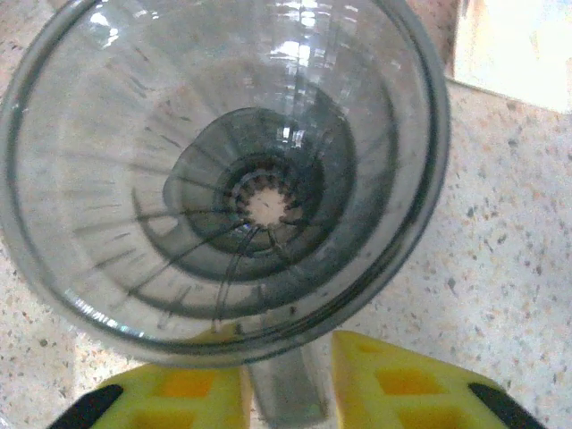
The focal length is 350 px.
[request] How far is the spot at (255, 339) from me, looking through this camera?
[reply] 73 mm
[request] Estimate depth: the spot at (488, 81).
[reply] 152 mm
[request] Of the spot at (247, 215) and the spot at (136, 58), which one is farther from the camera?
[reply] the spot at (247, 215)
